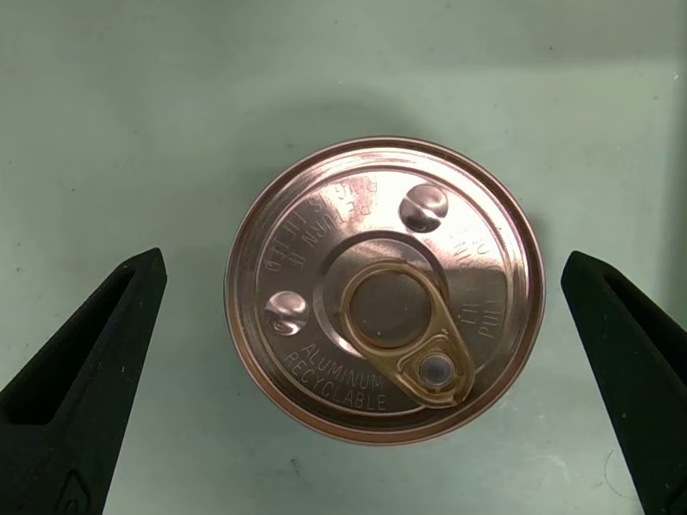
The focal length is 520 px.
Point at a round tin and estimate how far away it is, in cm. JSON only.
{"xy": [385, 205], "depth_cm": 11.3}
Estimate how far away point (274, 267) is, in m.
0.12
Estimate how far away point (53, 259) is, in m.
0.16
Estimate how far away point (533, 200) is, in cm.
14.7
